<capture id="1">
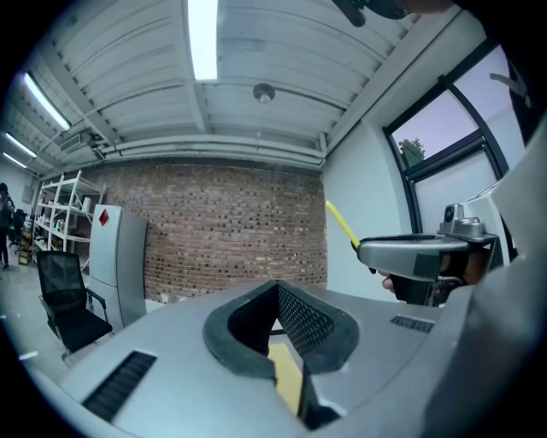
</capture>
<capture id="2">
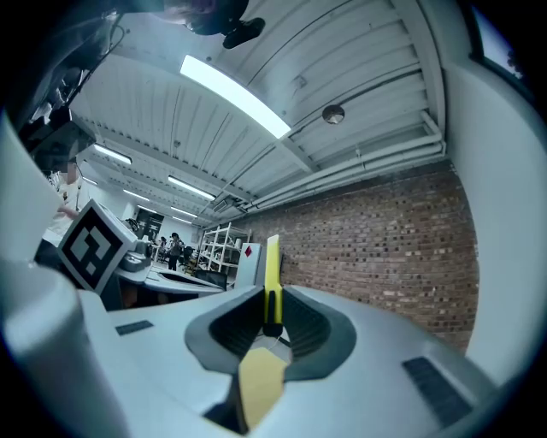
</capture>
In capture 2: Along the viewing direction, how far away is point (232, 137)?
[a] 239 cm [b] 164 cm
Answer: b
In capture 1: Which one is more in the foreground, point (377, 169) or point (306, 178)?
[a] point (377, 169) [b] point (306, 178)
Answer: a
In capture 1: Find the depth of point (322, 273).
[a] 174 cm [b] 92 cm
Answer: a
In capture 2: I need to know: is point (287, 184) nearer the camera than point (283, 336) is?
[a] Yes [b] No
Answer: b
